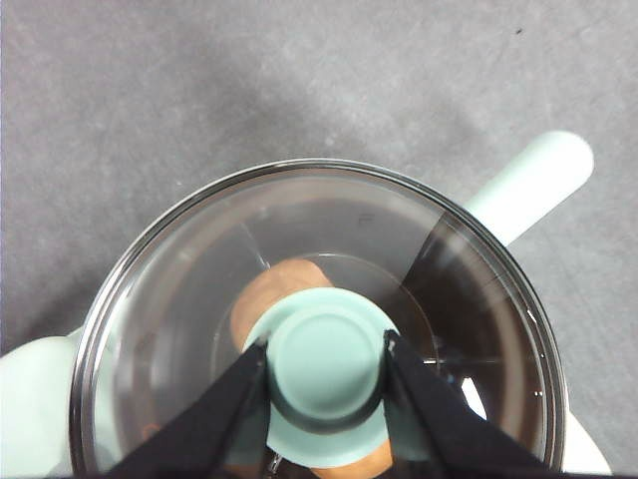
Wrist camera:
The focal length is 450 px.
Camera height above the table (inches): 12.4
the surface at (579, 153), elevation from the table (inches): 4.6
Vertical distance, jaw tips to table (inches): 7.4
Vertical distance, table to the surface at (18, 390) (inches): 3.4
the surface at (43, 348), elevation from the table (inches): 3.3
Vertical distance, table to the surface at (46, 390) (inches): 3.4
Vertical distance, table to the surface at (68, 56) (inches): 0.0
